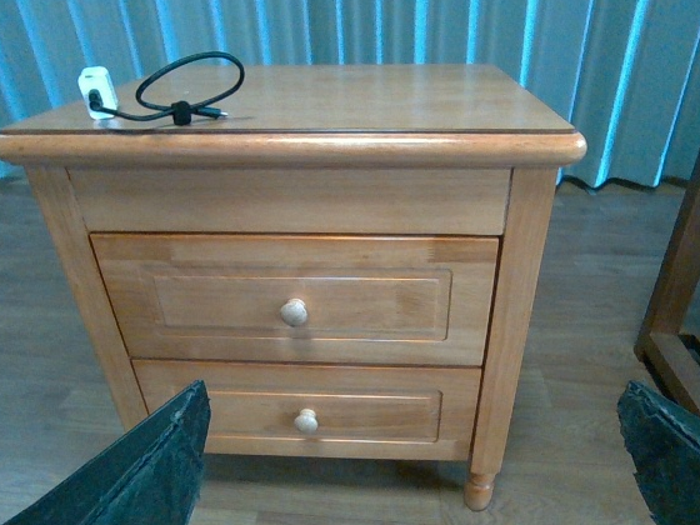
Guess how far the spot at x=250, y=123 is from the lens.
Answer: 42.1 centimeters
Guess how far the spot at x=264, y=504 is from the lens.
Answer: 65.0 centimeters
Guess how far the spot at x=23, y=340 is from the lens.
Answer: 97.6 centimeters
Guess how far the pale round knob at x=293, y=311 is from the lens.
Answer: 46.0 centimeters
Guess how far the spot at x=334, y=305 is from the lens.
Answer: 47.6 centimeters
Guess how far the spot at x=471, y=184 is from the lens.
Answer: 40.5 centimeters
